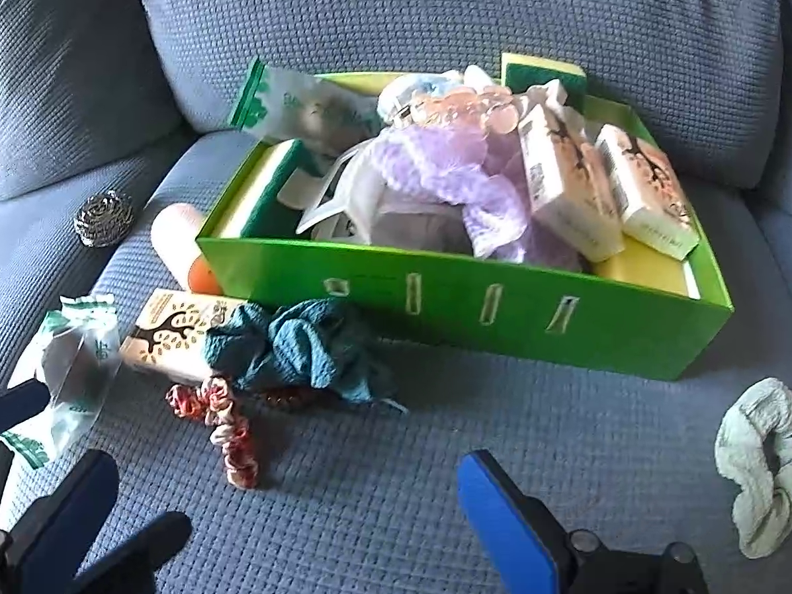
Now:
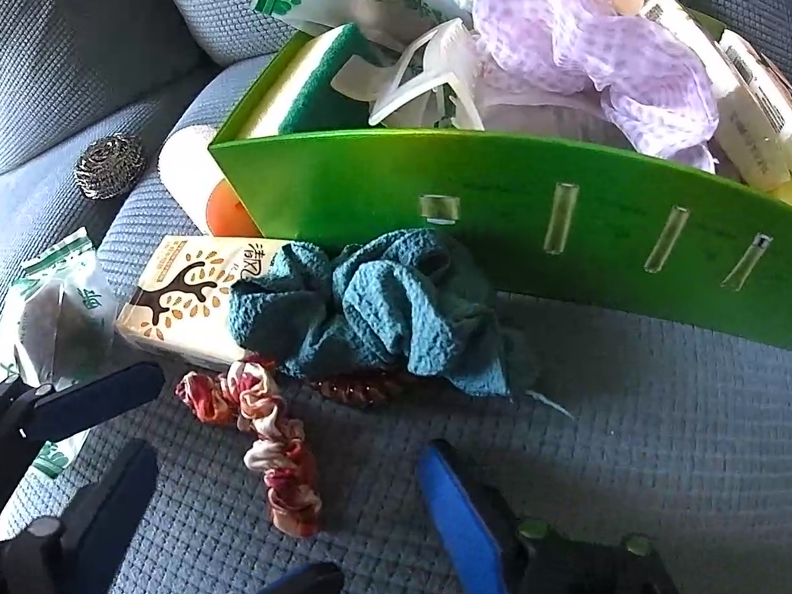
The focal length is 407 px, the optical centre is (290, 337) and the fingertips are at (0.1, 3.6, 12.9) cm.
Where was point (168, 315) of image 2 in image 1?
[160, 347]
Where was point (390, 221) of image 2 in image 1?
[309, 291]
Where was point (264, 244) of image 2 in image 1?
[227, 302]
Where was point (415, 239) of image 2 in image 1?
[319, 306]
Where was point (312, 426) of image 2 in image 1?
[254, 421]
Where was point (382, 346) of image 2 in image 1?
[295, 370]
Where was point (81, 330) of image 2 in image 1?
[90, 373]
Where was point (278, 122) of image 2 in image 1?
[240, 227]
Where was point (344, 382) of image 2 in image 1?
[275, 393]
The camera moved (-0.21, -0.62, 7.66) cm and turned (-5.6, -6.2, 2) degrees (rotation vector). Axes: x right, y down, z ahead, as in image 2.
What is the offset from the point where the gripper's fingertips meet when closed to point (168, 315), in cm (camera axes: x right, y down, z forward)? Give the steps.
Match in image 1: (160, 347)
Lens distortion: too large to triangulate
Depth ≈ 15.5 cm
Right of the camera ≈ -4.8 cm
Down from the camera ≈ -0.8 cm
Offset = (right, down, depth) - fingertips = (-4.8, -0.8, 15.5) - (0.1, 3.6, 12.9) = (-4.9, -4.4, 2.6) cm
Would closing now pinch that exact spot? no
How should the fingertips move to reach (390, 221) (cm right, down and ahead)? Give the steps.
Match in image 1: (309, 291)
Lens distortion: too large to triangulate
Depth ≈ 12.4 cm
Right of the camera ≈ 3.2 cm
Down from the camera ≈ -3.7 cm
Offset = (right, down, depth) - fingertips = (3.2, -3.7, 12.4) - (0.1, 3.6, 12.9) = (3.1, -7.3, -0.5) cm
Would closing now pinch that exact spot? no
